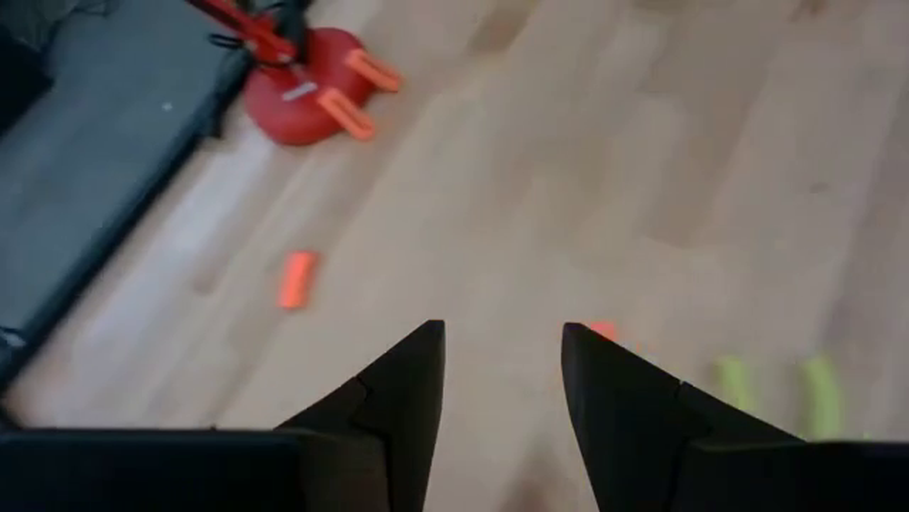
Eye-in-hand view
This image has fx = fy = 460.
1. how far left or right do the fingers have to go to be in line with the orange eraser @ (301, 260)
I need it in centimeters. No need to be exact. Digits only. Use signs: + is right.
-16
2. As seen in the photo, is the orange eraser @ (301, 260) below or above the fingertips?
above
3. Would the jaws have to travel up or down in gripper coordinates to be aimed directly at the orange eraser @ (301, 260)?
down
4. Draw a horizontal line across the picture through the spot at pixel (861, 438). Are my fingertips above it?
yes
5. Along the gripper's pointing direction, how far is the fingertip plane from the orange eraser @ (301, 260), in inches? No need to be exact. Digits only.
12
